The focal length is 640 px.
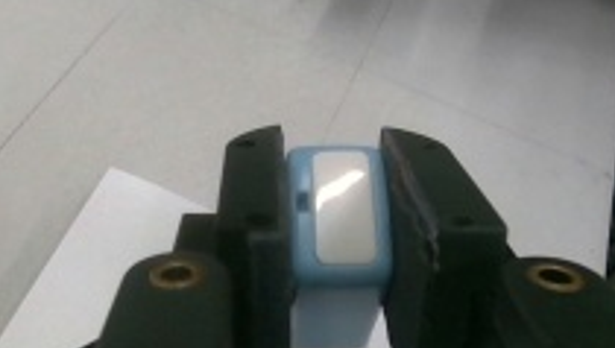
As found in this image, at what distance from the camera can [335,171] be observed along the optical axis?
106 millimetres

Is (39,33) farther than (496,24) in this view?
No

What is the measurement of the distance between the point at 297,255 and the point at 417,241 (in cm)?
2.0

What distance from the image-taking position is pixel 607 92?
283 mm

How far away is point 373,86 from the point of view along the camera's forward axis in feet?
0.831

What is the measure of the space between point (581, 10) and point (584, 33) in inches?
0.72

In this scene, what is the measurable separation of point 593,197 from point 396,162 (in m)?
0.167

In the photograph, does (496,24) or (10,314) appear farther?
(496,24)

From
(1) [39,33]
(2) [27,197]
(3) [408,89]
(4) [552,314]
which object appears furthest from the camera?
(3) [408,89]

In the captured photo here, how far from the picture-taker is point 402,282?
0.094 meters

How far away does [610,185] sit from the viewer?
0.815 ft

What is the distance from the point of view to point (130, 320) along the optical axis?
6.9cm

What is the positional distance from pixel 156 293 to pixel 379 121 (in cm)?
17.7

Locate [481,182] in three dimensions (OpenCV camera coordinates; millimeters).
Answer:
(63, 4, 235)

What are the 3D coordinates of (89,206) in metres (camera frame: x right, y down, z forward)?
(-0.065, 0.010, 0.188)

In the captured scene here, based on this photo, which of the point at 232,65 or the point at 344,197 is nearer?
the point at 344,197

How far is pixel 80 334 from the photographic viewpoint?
0.161 metres

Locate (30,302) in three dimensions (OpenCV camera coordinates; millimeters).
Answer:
(-73, 34, 163)

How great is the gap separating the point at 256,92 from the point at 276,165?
13.9cm

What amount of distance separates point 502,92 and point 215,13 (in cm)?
12.1

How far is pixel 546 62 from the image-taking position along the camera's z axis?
0.938 feet

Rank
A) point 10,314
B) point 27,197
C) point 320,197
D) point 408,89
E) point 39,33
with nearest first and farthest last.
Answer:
1. point 320,197
2. point 10,314
3. point 27,197
4. point 39,33
5. point 408,89

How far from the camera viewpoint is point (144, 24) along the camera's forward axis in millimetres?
248
